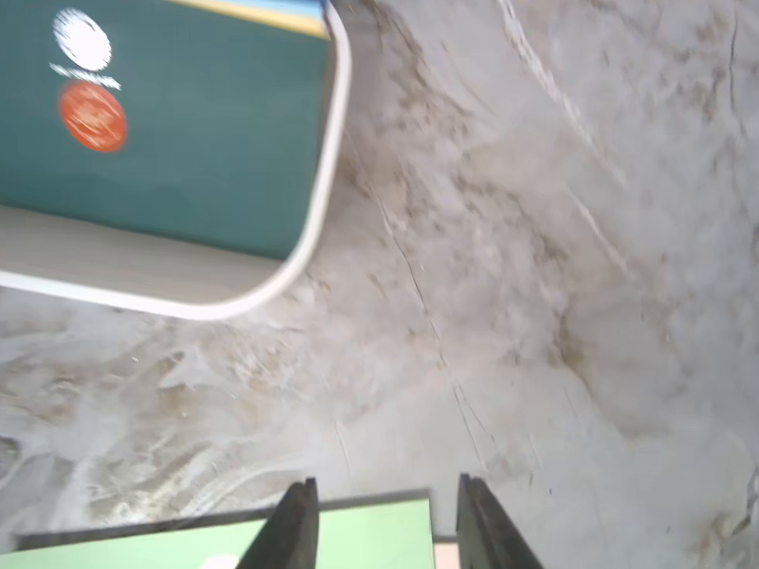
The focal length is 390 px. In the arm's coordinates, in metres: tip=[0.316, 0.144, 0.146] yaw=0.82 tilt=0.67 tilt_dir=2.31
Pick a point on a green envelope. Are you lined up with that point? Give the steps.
Green envelope: at (200, 171)
Going straight down, the gripper lands at: (376, 419)
Gap right in the image ≈ -0.092 m
Gap up in the image ≈ 0.119 m
Image right, in the arm's axes = (cos(yaw), sin(yaw)) = (cos(0.82), sin(0.82)) = (0.682, 0.731)
Image up, in the arm's axes = (-sin(yaw), cos(yaw)) = (-0.731, 0.682)
Move = gap right × image right + gap up × image up = -0.092 × (0.682, 0.731) + 0.119 × (-0.731, 0.682) = (-0.150, 0.014) m
New position = tip + move = (0.316, 0.144) + (-0.150, 0.014) = (0.166, 0.158) m
Distance to move = √((-0.150)² + 0.014²) = 0.151 m
Lined up (within 0.02 m)? 0.151 ≥ 0.02, so no
